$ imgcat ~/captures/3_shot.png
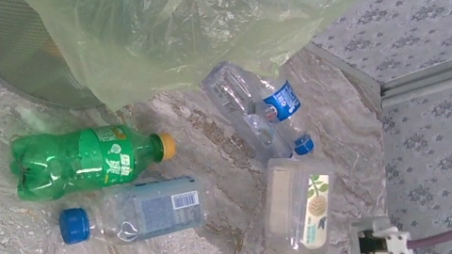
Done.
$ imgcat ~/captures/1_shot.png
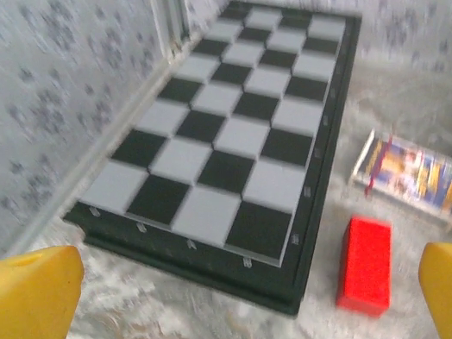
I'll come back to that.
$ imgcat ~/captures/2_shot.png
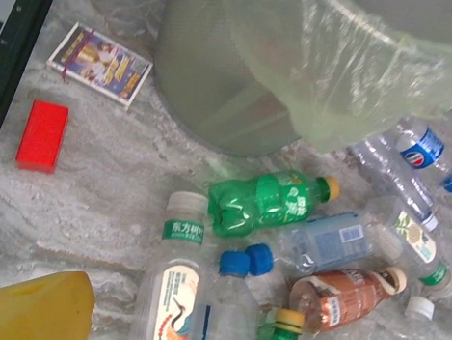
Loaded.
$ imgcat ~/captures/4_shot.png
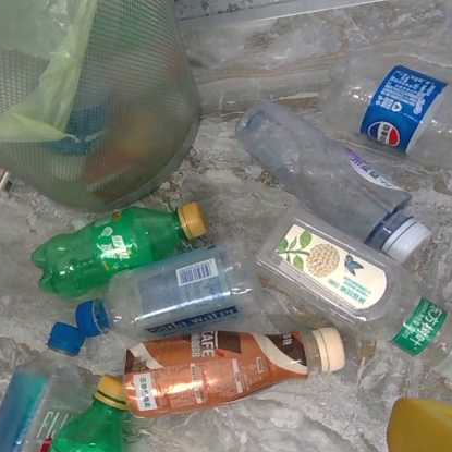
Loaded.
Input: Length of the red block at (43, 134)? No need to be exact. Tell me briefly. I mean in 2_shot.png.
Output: It's 64 mm long.
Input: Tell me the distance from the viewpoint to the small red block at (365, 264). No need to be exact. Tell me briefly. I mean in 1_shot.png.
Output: It's 231 mm away.
